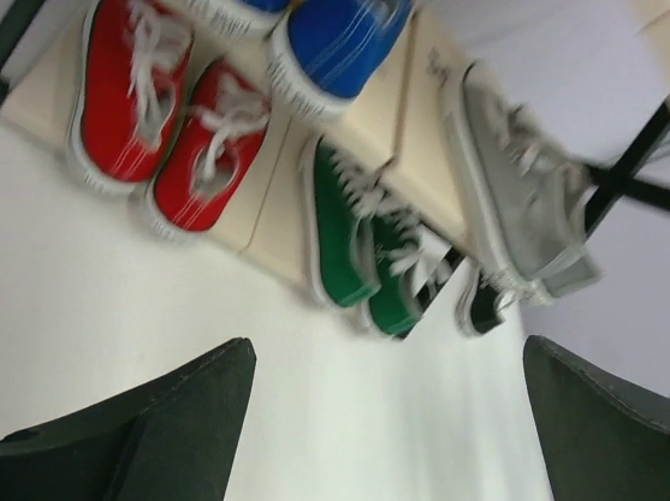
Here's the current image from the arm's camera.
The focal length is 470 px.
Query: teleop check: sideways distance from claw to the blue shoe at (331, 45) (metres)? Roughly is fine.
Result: 0.03 to the left
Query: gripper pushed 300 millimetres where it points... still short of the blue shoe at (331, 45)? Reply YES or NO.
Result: NO.
